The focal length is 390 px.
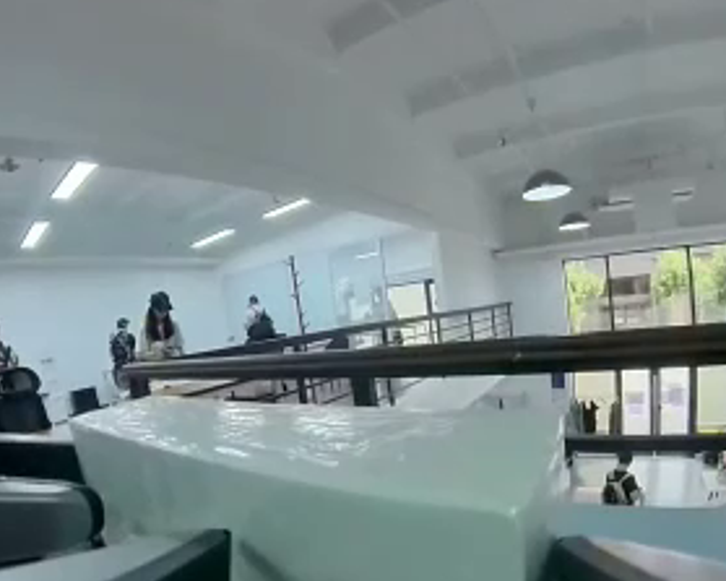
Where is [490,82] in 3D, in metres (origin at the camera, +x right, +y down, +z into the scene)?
(1.394, -2.383, 4.105)

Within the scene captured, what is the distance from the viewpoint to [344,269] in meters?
6.478

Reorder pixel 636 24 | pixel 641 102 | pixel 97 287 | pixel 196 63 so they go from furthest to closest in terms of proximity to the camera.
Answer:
pixel 97 287
pixel 641 102
pixel 636 24
pixel 196 63

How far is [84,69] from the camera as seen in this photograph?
6.474ft

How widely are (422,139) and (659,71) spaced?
3.013 metres

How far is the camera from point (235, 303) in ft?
24.377

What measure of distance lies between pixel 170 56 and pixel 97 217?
15.069 feet

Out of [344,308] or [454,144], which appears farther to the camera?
[344,308]

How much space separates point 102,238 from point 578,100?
285.86 inches

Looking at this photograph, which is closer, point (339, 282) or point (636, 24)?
point (636, 24)

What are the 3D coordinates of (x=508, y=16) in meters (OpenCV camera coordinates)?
(1.312, -2.615, 3.231)

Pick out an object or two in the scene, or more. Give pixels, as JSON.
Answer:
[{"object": "box", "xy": [365, 548]}]

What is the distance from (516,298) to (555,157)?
8.503 ft

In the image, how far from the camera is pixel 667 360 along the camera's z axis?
0.634 metres

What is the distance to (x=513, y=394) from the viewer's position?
25.334 ft

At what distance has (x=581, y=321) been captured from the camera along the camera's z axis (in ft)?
20.968

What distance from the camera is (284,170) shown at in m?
3.292

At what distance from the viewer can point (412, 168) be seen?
483.1 centimetres
